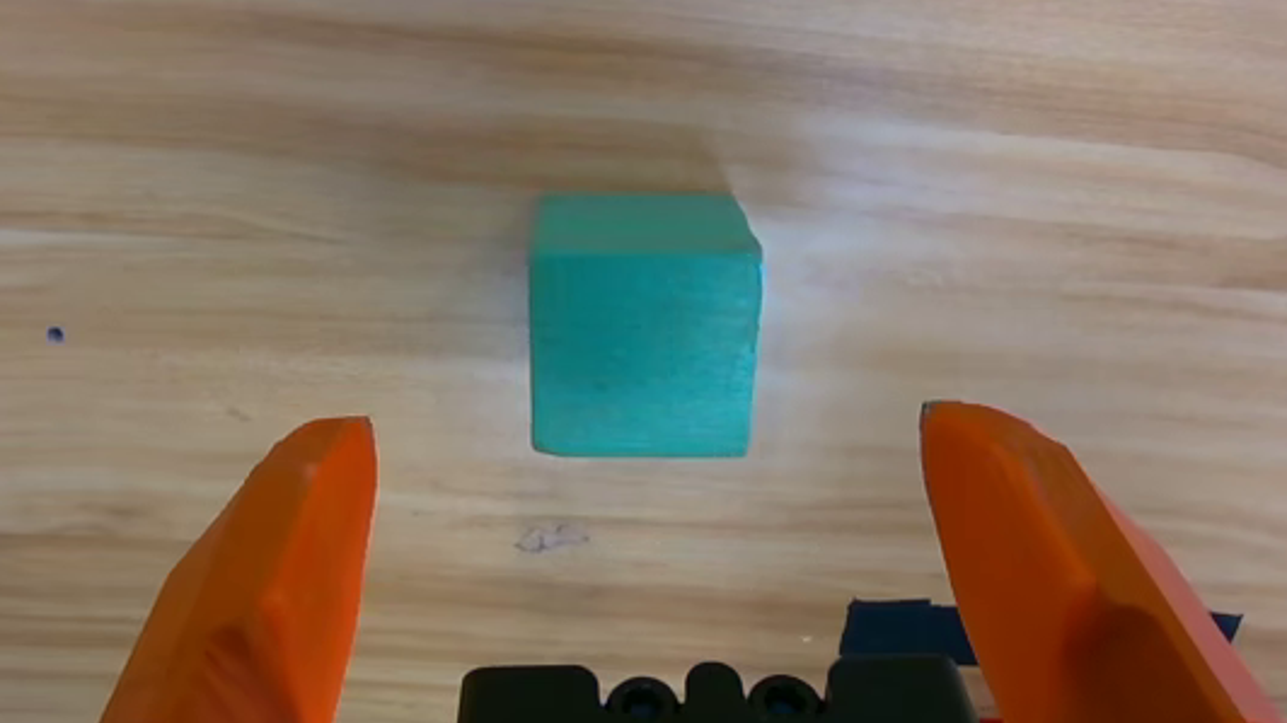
the green cube located at [644, 281] grasp width = 4 cm
the green cube located at [644, 281] observed depth = 16 cm
